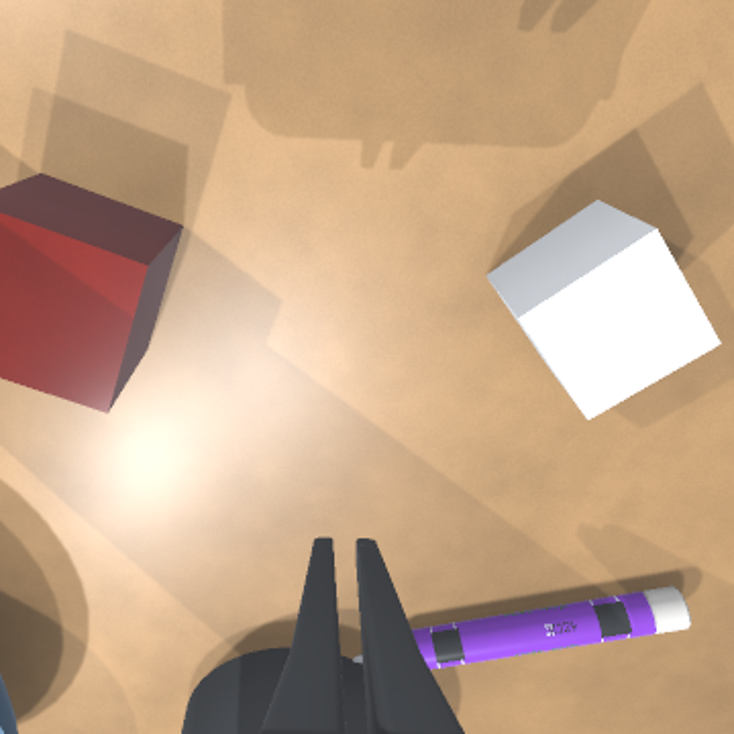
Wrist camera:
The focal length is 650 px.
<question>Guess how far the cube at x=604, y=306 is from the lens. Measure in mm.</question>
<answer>It's 195 mm away.</answer>
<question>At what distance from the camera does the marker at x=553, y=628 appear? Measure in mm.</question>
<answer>Its depth is about 286 mm.</answer>
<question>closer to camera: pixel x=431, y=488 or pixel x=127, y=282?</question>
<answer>Pixel x=127, y=282 is nearer the lens.</answer>
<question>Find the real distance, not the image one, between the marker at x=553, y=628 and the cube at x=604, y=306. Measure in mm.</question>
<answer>Just about 158 mm.</answer>
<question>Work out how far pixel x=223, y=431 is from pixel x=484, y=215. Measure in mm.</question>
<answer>roughly 126 mm</answer>
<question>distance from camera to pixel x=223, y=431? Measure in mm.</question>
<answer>Maybe 253 mm.</answer>
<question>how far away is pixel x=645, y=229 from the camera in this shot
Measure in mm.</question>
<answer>It's about 190 mm away.</answer>
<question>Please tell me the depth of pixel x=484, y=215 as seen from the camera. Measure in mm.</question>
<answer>224 mm.</answer>
